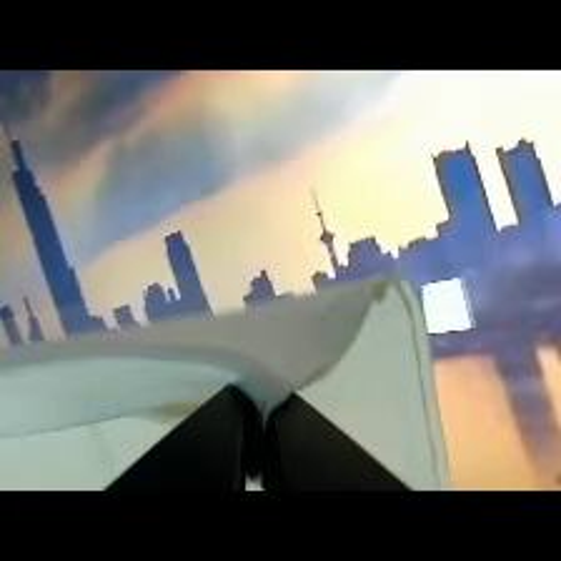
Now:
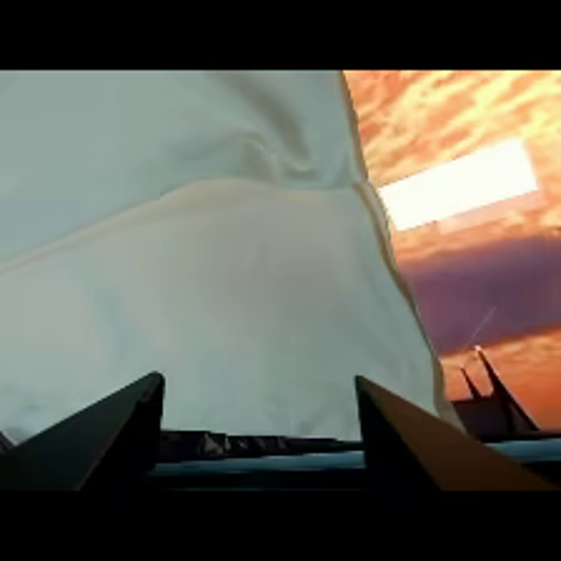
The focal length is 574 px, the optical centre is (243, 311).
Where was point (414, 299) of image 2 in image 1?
out of view
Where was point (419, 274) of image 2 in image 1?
out of view
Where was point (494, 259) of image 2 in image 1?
out of view
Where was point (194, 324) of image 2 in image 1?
out of view
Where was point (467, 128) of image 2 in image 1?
out of view
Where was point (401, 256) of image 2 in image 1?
out of view
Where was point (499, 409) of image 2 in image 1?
out of view
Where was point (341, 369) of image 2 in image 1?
out of view
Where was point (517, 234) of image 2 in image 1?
out of view
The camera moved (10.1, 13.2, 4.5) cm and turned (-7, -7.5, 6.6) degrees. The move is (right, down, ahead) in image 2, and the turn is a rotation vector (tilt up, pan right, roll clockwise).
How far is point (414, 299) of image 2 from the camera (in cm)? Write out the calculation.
Same point in image 1: out of view, so can't triangulate
Estimated depth ≈ 29.9 cm
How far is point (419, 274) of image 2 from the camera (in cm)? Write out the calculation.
Same point in image 1: out of view, so can't triangulate
Estimated depth ≈ 29.0 cm
